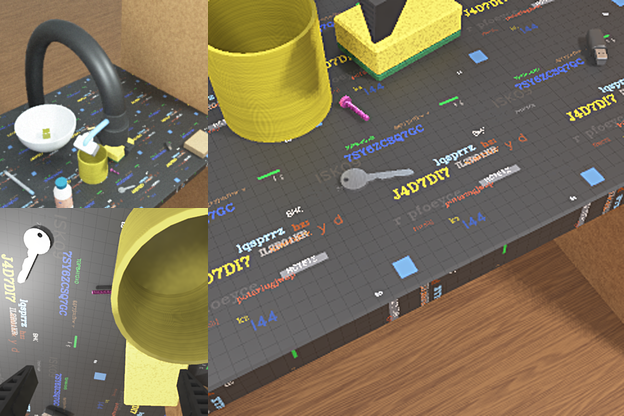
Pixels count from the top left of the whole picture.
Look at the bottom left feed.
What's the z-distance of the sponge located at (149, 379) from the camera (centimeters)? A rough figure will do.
21 cm
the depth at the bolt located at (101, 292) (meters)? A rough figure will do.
0.19 m
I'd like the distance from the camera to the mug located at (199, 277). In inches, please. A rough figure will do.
7 in
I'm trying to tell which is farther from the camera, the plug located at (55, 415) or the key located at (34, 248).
The plug
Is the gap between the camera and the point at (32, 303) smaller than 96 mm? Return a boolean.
False
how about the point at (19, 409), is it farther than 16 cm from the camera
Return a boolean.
False
